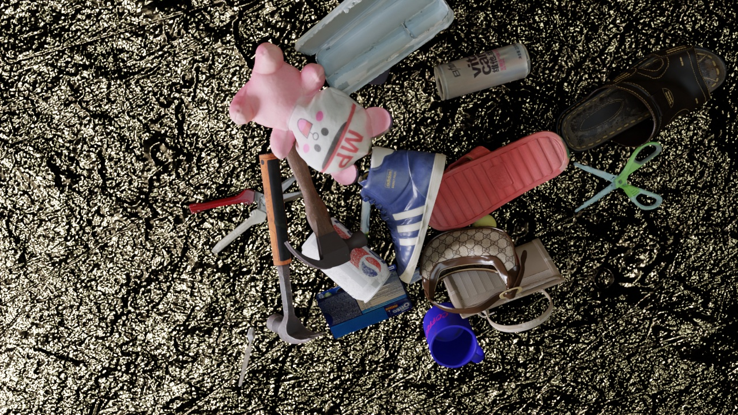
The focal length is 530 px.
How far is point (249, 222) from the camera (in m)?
0.864
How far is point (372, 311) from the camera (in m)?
0.905
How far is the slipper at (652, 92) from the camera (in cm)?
81.1
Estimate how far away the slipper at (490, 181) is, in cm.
84.6
